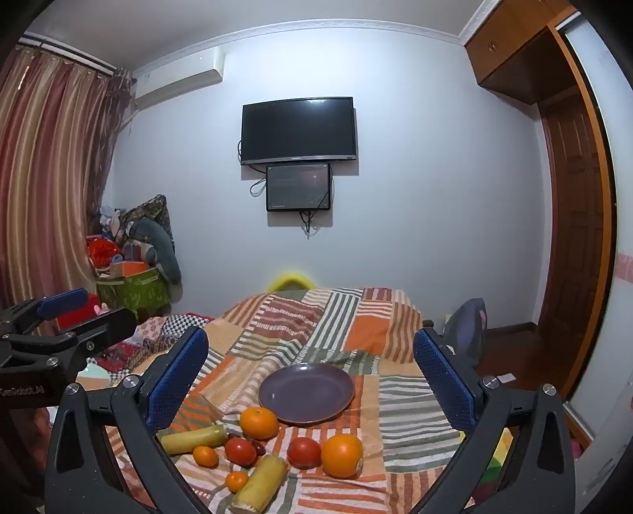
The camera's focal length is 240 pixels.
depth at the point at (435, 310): 155 centimetres
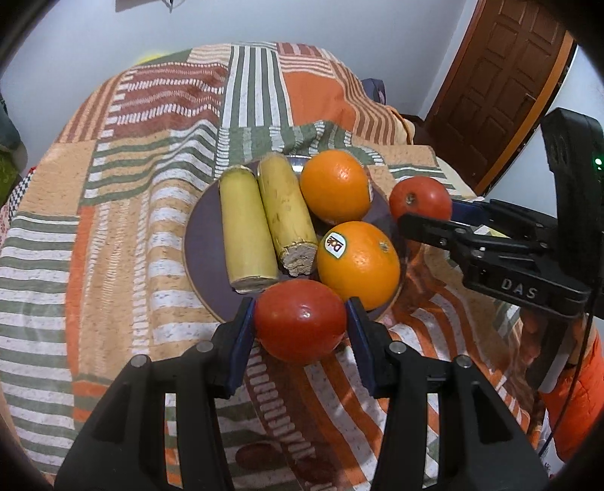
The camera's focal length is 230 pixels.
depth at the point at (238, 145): 27 centimetres
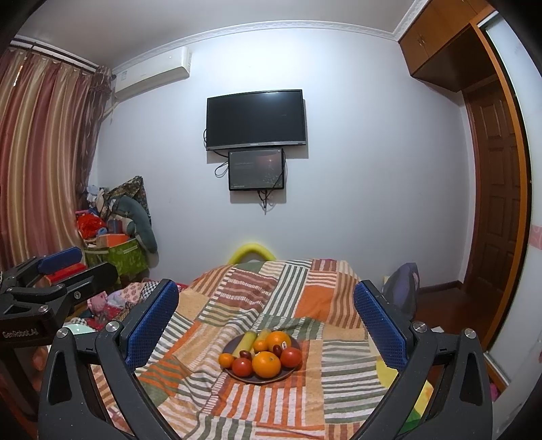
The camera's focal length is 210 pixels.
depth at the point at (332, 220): 150 centimetres
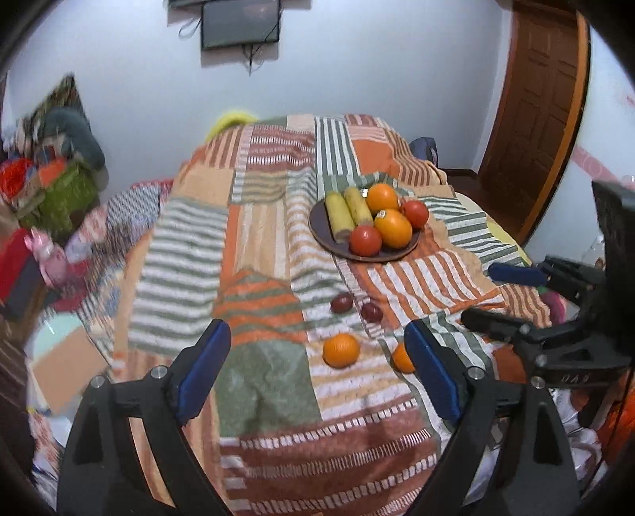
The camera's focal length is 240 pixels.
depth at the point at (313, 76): 111 centimetres
